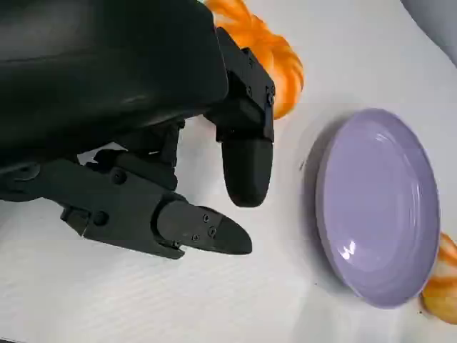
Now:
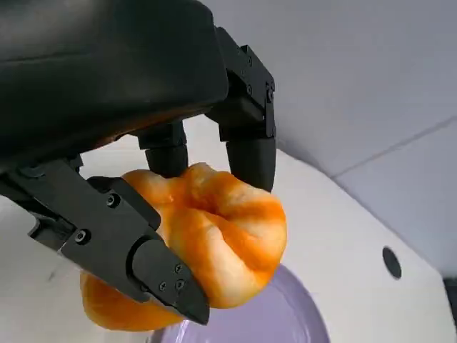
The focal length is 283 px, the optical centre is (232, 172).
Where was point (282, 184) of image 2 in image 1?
[421, 67]
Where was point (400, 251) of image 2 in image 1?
out of view
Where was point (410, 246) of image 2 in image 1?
out of view
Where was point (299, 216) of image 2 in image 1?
[430, 105]
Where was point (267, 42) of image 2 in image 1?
out of view
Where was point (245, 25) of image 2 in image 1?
out of view
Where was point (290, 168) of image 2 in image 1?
[431, 52]
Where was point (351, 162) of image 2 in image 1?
out of view
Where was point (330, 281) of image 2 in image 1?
[444, 173]
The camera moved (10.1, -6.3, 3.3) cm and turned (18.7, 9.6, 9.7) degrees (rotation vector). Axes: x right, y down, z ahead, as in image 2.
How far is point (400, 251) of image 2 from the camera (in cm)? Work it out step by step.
In image 1: out of view, so can't triangulate
Depth ≈ 56.6 cm
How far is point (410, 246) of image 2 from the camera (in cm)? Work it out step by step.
In image 1: out of view, so can't triangulate
Depth ≈ 65.0 cm
